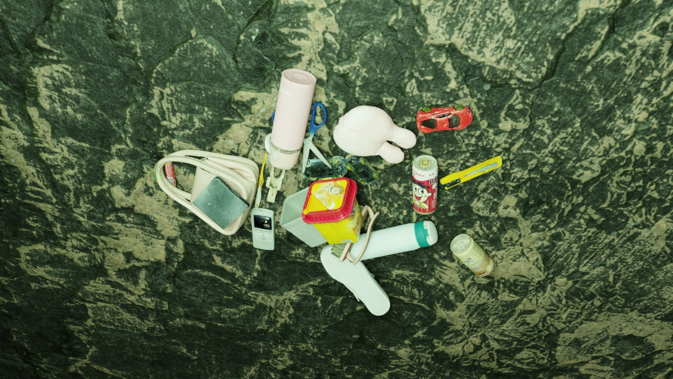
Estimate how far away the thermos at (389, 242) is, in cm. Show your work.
Edge pixels: (350, 250), (437, 231)
Actual span parallel to the image plane ≈ 21.8 cm
Span in the image = sqrt((437 - 350)^2 + (250 - 231)^2) = 89 px
Focal length ≈ 480 px
Depth = focal length * actual span / span in the image = 480 * 21.8 / 89 = 117.6 cm
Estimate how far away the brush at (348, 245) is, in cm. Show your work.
Edge pixels: (369, 206), (341, 262)
Actual span parallel to the image plane ≈ 14.8 cm
Span in the image = sqrt((369 - 341)^2 + (262 - 206)^2) = 63 px
Depth = focal length * actual span / span in the image = 480 * 14.8 / 63 = 112.8 cm
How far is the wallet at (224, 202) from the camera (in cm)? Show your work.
Edge pixels: (204, 188), (237, 217)
Actual span parallel to the image plane ≈ 9.7 cm
Span in the image = sqrt((237 - 204)^2 + (217 - 188)^2) = 44 px
Depth = focal length * actual span / span in the image = 480 * 9.7 / 44 = 105.8 cm
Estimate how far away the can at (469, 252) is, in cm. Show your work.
Edge pixels: (454, 237), (490, 272)
Actual span parallel to the image plane ≈ 12.3 cm
Span in the image = sqrt((490 - 454)^2 + (272 - 237)^2) = 50 px
Depth = focal length * actual span / span in the image = 480 * 12.3 / 50 = 118.1 cm
